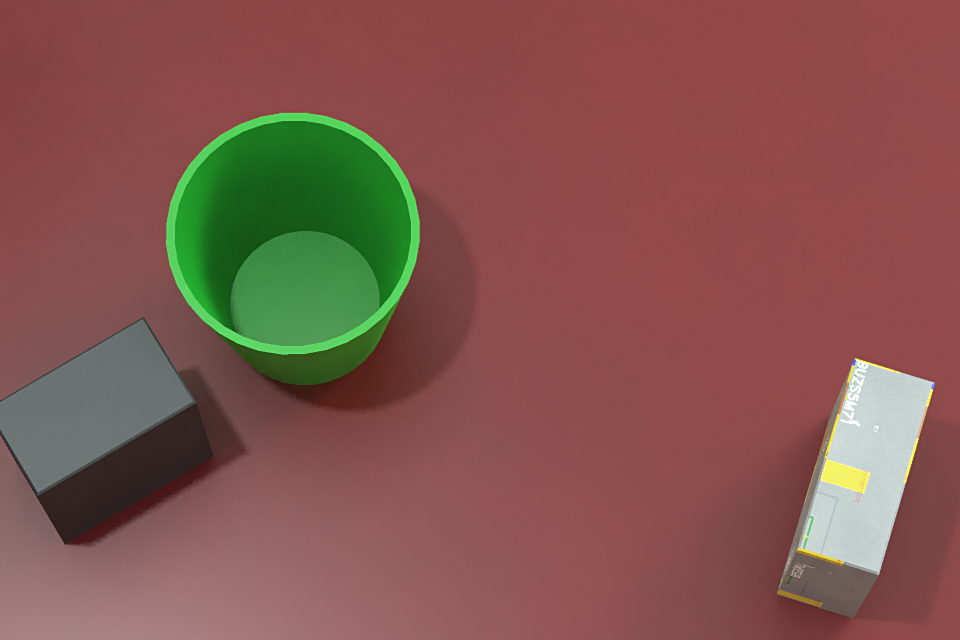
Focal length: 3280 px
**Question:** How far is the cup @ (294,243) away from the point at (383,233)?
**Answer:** Roughly 0.05 m

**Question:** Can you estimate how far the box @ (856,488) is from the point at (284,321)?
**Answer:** Roughly 0.23 m

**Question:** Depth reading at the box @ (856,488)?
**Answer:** Roughly 1.14 m

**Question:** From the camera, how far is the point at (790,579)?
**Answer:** Roughly 1.18 m

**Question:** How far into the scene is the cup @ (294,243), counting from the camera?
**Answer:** Roughly 1.24 m

